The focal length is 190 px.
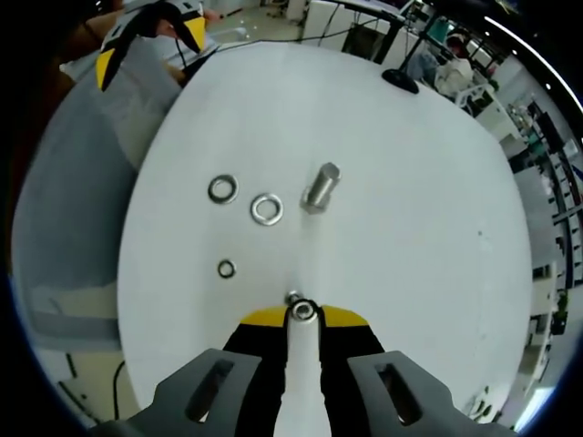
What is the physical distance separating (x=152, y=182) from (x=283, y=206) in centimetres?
17.6

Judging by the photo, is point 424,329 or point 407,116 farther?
point 407,116

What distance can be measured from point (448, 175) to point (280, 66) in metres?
0.392

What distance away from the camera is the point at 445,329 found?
0.192 m

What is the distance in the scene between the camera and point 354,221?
0.215m

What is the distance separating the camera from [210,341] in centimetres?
15.5

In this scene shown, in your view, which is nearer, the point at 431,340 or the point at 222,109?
the point at 431,340

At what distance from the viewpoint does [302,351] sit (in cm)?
16.6

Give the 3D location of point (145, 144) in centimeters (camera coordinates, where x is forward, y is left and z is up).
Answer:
(21.0, 23.5, 12.0)

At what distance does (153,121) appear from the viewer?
215 mm

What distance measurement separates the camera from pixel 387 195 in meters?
0.234

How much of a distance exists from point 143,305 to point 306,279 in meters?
0.192

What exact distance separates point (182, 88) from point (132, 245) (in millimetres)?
298

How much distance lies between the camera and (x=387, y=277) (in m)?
0.202

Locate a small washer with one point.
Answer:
(302, 311)

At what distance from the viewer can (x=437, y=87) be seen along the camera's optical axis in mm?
1036

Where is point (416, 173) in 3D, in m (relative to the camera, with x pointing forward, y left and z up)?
(0.258, -0.188, 0.078)
